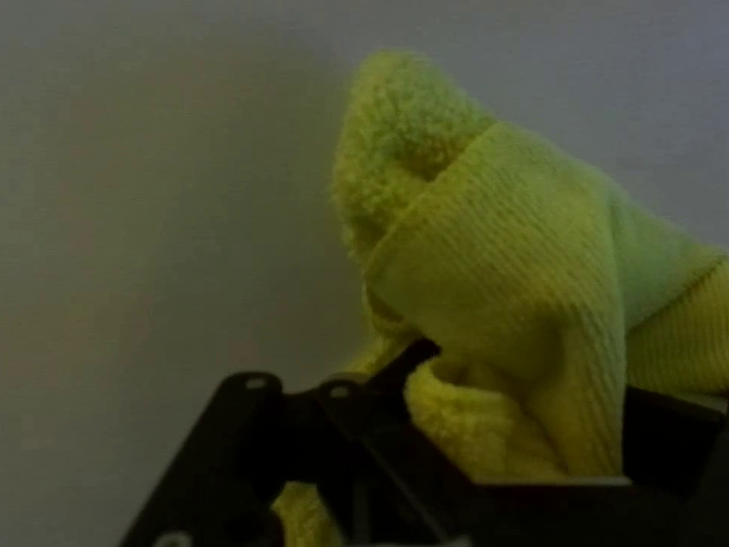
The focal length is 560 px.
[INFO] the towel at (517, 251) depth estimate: 0.115m
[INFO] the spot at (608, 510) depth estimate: 0.088m
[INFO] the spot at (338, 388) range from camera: 0.123m
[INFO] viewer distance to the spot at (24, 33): 0.137m
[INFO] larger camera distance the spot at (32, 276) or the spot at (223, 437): The spot at (32, 276)
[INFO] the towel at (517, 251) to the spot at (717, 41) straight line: 0.088m
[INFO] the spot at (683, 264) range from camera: 0.132m
